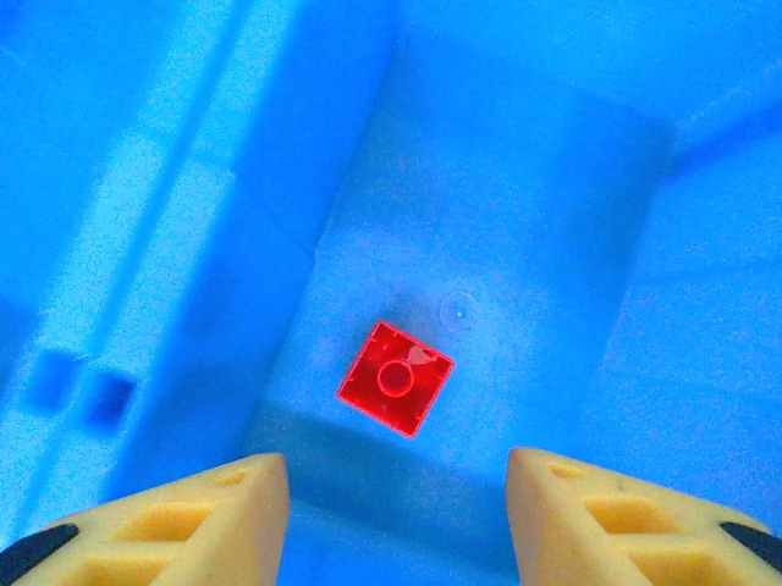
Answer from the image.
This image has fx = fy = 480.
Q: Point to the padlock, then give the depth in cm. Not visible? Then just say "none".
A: none
Q: Is the red lego at (394, 377) within a radius of 6 cm around the gripper fingertips? Not visible? Then just say "none".
A: No.
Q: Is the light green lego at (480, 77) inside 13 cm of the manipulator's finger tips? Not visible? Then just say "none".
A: none
